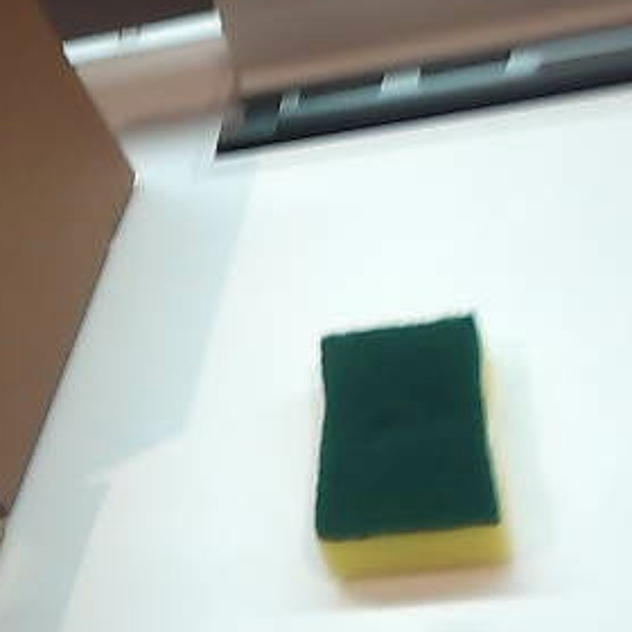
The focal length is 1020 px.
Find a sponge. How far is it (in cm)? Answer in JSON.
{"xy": [405, 472], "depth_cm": 39.2}
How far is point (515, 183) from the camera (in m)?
0.53
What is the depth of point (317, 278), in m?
0.52
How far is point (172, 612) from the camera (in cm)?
41.1
